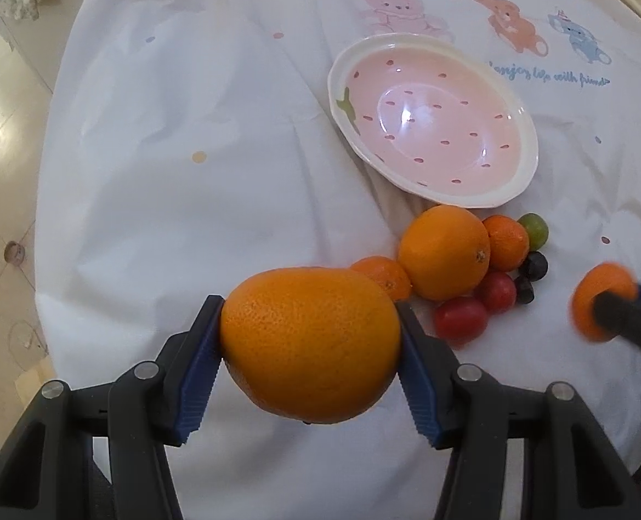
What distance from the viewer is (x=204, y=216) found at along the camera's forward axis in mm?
208

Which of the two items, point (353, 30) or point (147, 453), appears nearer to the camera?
point (147, 453)

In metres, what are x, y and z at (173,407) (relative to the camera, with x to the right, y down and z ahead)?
(-0.033, 0.035, 0.068)

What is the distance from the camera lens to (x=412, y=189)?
222 mm

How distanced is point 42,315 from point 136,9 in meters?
0.327

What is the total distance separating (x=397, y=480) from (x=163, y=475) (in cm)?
16.6

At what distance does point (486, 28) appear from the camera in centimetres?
31.6

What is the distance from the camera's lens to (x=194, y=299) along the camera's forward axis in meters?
0.189

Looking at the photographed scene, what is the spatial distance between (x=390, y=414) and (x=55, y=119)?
366 millimetres

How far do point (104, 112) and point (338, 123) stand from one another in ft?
0.652

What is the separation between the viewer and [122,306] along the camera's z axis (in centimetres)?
18.3

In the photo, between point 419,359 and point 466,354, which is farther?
point 466,354

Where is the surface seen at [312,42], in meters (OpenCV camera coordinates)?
(-0.006, -0.211, 0.281)

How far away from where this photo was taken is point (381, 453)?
0.174 metres

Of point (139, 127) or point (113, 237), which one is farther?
point (139, 127)

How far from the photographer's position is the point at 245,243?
20.7 cm

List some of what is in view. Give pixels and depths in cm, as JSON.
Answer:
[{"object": "held mandarin", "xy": [584, 302], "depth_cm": 13.3}, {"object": "white tablecloth", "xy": [206, 89], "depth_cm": 23.8}, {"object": "empty pink strawberry plate", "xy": [530, 165], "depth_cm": 24.2}]

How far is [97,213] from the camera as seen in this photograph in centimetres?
19.9
